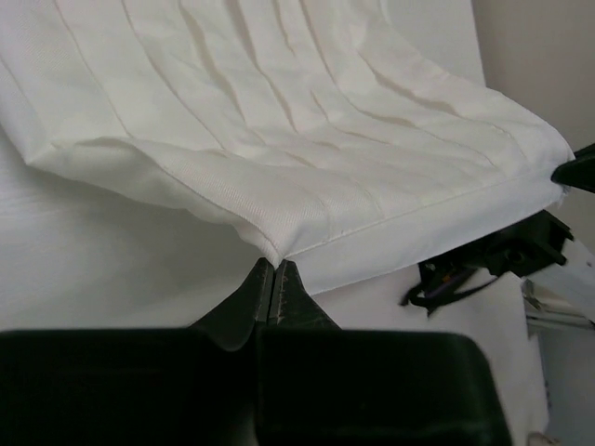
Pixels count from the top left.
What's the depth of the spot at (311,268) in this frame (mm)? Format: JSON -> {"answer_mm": 161}
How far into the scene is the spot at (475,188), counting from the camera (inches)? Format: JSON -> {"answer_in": 9.1}
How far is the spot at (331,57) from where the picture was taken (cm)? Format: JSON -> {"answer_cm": 37.8}
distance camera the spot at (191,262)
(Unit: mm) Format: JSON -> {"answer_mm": 309}
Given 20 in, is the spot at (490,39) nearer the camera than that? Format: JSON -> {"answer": false}
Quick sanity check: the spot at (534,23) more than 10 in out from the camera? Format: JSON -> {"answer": true}
